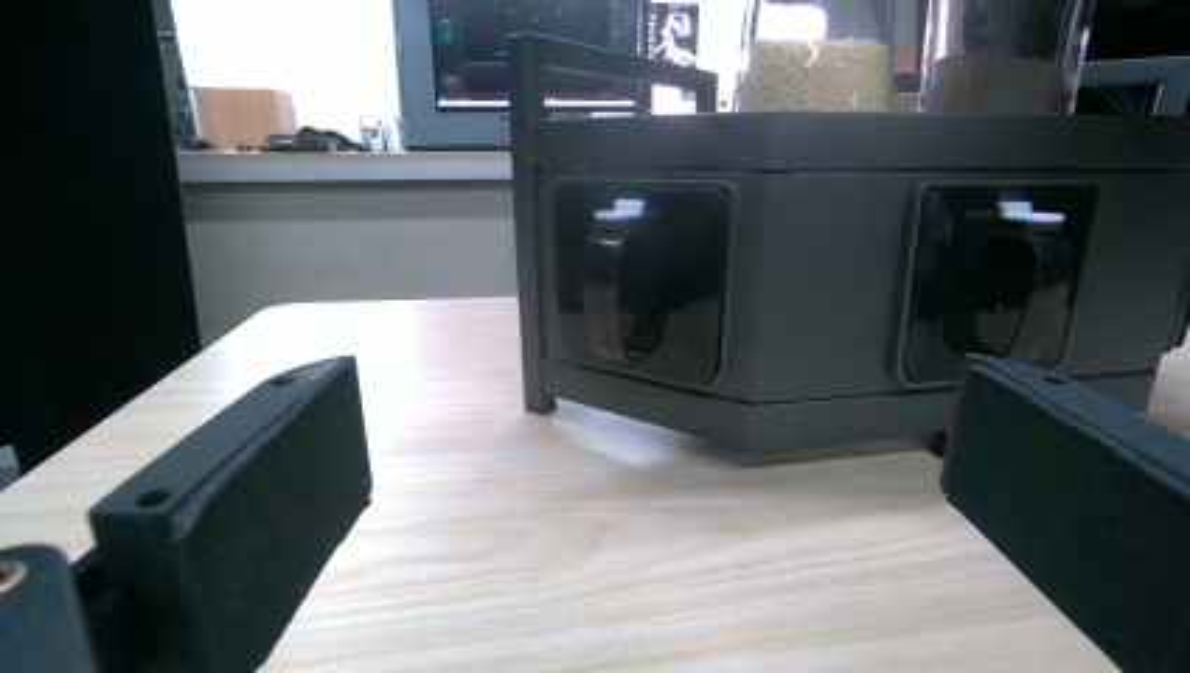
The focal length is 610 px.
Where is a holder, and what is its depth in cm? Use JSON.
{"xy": [826, 323], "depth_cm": 19.7}
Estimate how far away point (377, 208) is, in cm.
153.9
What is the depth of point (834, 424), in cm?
20.8
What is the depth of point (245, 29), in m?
3.655
